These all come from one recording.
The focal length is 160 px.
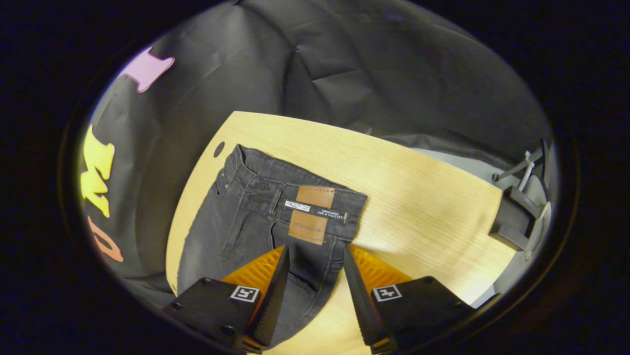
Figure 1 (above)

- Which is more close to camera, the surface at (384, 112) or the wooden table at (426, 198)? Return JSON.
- {"result": "wooden table at (426, 198)"}
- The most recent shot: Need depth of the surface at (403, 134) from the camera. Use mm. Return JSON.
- {"result_mm": 832}
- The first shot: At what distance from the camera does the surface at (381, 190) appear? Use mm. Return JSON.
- {"result_mm": 146}
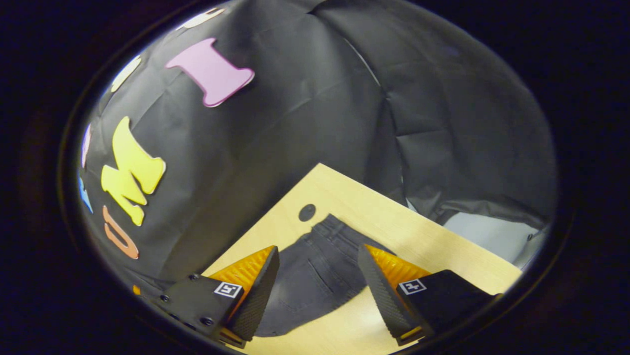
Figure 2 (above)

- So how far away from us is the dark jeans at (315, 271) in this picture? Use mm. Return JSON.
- {"result_mm": 244}
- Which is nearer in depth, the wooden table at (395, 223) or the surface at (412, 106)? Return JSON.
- {"result": "wooden table at (395, 223)"}
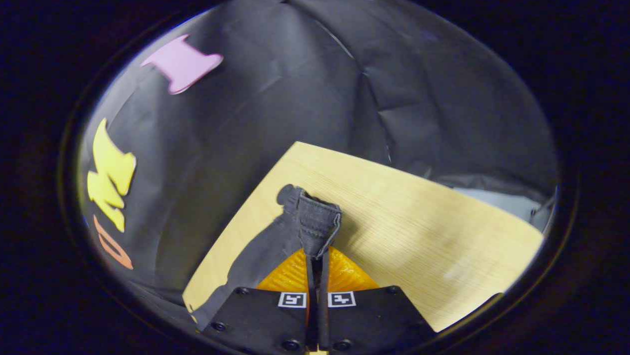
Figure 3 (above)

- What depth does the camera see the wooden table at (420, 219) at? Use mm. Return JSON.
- {"result_mm": 145}
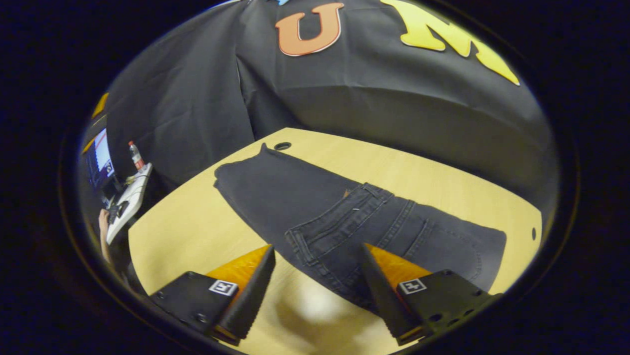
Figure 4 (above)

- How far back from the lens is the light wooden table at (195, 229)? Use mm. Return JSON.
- {"result_mm": 251}
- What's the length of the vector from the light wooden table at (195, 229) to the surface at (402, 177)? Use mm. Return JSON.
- {"result_mm": 463}
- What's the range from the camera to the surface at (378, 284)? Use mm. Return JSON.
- {"result_mm": 79}
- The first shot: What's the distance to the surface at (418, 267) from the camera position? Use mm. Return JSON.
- {"result_mm": 99}
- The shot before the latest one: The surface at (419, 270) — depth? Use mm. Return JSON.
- {"result_mm": 109}
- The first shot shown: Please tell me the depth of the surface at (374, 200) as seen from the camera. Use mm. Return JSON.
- {"result_mm": 146}
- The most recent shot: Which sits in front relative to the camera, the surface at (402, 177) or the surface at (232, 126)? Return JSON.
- {"result": "surface at (402, 177)"}
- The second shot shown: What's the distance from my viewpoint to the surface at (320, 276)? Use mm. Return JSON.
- {"result_mm": 231}
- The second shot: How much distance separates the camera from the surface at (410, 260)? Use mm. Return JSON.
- {"result_mm": 174}
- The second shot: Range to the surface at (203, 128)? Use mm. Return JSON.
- {"result_mm": 311}
